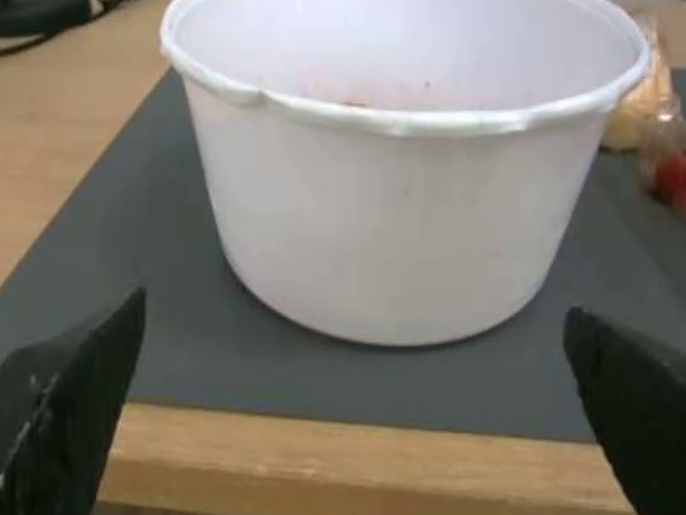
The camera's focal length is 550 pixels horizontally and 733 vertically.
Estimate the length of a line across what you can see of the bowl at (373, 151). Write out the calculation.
Real size ≈ 17.1 cm
Opposite edges: (199, 151), (597, 151)
Size in pixels = 597 - 199 = 398 px
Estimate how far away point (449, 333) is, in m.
0.25
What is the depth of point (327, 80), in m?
0.37
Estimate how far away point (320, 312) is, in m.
0.25
